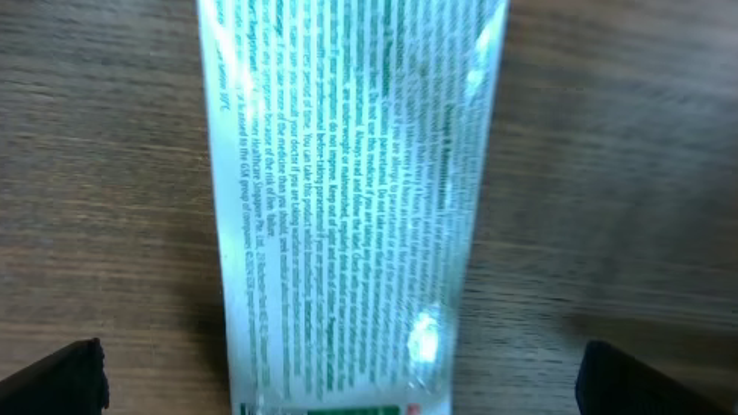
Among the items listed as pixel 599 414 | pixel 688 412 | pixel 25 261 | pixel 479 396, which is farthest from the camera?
pixel 479 396

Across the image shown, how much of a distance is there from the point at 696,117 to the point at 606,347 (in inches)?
2.66

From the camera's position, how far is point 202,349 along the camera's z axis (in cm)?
12.9

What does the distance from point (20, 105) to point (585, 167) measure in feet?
0.428

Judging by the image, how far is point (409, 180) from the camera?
0.315 feet

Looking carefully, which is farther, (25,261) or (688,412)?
(25,261)

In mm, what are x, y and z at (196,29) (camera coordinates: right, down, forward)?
(-36, -37, 99)

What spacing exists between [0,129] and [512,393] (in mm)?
150

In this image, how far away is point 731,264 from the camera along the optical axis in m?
0.141

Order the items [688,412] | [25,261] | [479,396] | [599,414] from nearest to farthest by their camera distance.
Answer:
[688,412]
[599,414]
[25,261]
[479,396]

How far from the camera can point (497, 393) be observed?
14.8 centimetres

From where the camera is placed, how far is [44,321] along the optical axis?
0.395ft

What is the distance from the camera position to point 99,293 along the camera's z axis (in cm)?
11.9

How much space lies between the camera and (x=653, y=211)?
0.131 m

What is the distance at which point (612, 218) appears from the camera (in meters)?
0.130

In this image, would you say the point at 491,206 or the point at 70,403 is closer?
the point at 70,403

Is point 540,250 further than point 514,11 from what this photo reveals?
Yes

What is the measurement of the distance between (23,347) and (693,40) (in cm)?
18.0

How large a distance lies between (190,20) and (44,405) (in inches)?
2.95

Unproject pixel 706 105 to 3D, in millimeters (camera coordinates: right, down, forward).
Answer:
(82, -25, 121)

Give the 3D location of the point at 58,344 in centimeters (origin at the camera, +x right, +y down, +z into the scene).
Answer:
(-8.0, 3.5, 12.3)

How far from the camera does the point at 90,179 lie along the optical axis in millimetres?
108

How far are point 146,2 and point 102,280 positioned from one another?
67 millimetres
